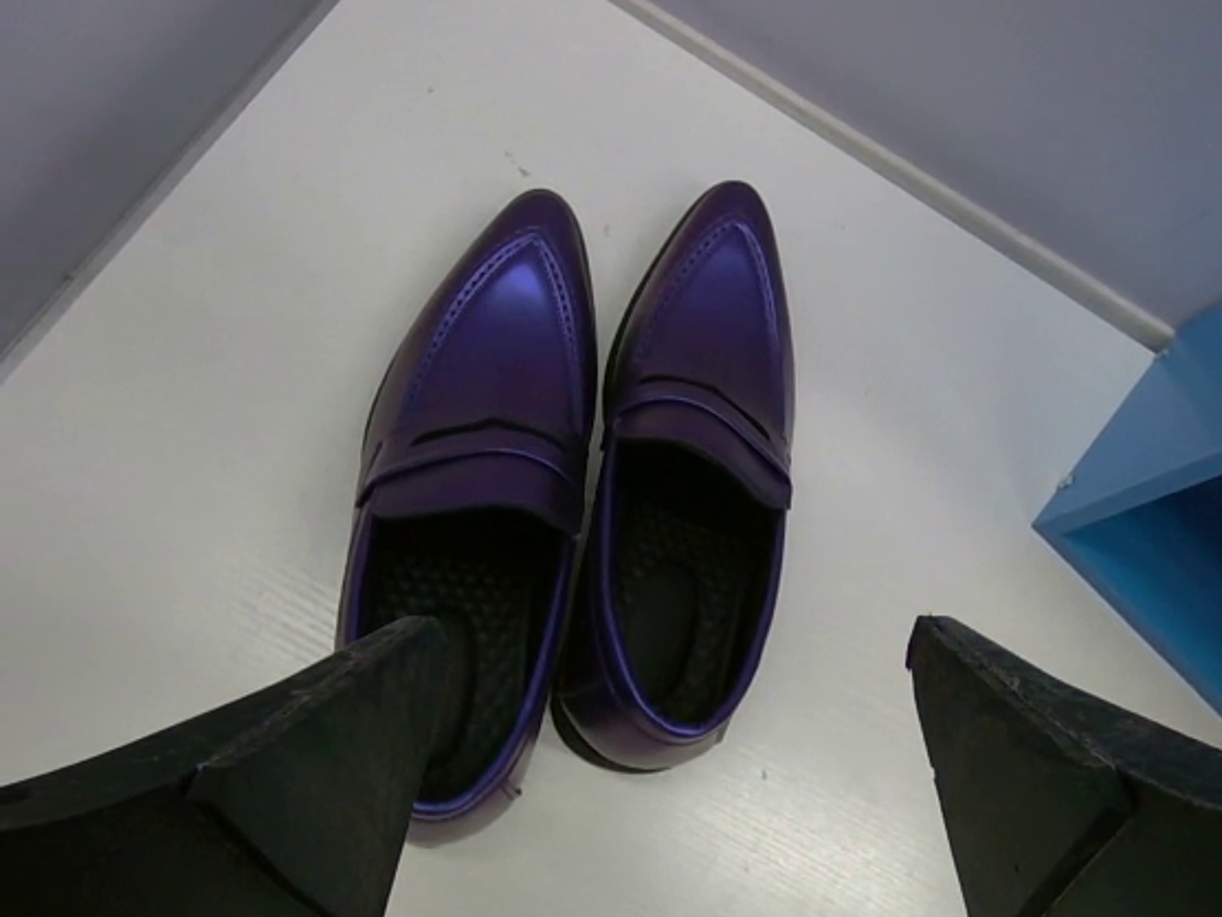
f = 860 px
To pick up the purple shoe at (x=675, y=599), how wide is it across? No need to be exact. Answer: I'd put it at 83 mm.
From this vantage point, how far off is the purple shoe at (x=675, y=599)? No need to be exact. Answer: Approximately 394 mm.
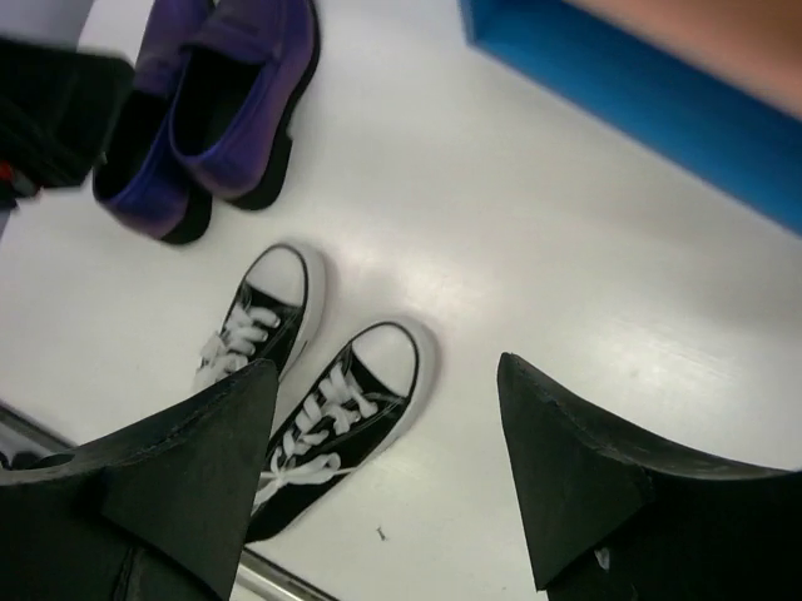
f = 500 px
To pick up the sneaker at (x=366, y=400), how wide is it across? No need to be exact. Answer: I'd put it at 77 mm.
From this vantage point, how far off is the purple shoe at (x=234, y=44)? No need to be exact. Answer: Approximately 445 mm.
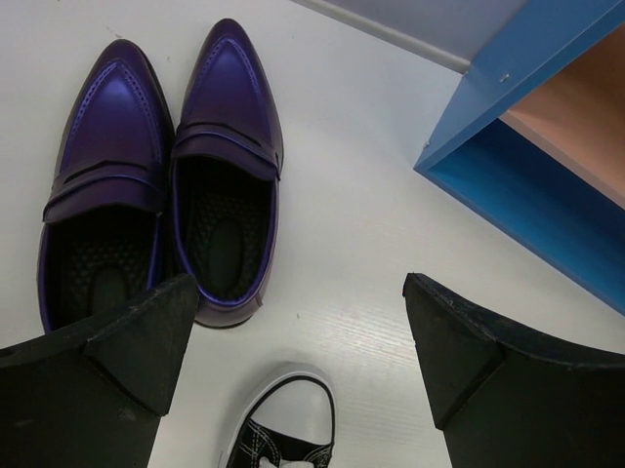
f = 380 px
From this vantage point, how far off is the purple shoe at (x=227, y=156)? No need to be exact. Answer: Approximately 295 mm.
